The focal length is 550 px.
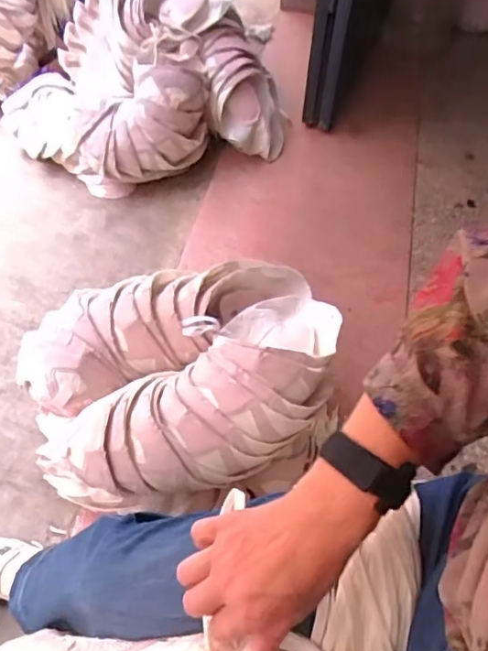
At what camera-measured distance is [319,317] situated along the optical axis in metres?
0.862

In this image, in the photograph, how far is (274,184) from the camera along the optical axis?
139.5 centimetres

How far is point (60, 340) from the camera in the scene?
765 mm

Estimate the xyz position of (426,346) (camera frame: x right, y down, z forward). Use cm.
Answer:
(11.3, 1.3, 33.8)

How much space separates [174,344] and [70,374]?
152 mm

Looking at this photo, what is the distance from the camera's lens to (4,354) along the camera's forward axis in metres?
1.109

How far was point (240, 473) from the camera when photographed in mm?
747

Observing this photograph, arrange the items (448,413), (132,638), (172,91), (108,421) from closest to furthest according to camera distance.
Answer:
(448,413) → (132,638) → (108,421) → (172,91)

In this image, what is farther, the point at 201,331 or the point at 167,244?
the point at 167,244

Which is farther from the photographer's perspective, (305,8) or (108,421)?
(305,8)

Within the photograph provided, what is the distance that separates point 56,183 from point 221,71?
51.0 cm

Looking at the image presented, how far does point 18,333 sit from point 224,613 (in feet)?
3.036

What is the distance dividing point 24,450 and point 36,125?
81.9cm

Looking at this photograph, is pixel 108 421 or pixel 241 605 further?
pixel 108 421

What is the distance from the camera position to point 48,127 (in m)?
1.329

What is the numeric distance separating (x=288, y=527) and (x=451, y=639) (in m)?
0.110

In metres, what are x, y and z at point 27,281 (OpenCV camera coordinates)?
(-0.491, -0.100, 1.248)

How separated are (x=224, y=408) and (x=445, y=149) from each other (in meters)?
1.138

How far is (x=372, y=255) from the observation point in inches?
49.57

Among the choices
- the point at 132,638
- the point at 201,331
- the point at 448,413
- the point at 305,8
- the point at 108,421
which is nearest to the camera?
the point at 448,413

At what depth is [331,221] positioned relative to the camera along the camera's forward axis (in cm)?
134.2

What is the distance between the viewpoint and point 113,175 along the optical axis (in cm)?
134.3

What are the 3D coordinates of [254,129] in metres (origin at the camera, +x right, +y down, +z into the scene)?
(0.029, -0.507, 1.417)
